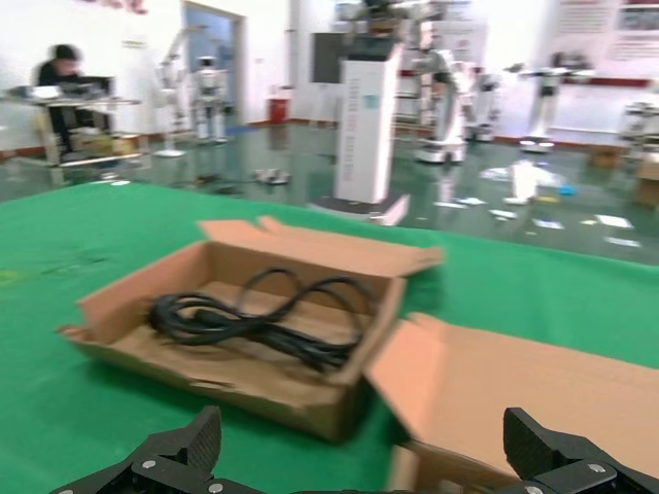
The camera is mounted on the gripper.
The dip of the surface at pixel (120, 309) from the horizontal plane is 82 deg.
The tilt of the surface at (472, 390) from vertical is 75 deg.
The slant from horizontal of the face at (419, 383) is 32 deg.
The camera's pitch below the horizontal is 23 deg.
